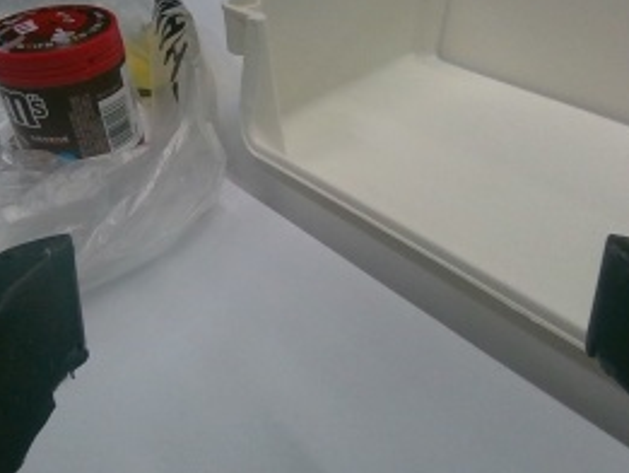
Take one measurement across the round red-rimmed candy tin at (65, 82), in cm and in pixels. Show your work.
Actual size ≈ 5.5 cm
Edges: (4, 96), (122, 70)
Size in pixels = √((122 − 4)² + (96 − 70)²) = 121 px
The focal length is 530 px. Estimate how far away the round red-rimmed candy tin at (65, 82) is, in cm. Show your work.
Distance from the camera = focal length × actual size / size in pixels = 530 × 5.5 / 121 = 24.1 cm
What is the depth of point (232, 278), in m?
0.227
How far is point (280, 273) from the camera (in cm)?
22.9
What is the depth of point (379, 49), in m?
0.353
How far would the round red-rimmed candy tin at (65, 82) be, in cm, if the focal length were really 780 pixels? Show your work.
Distance from the camera = focal length × actual size / size in pixels = 780 × 5.5 / 121 = 35.5 cm
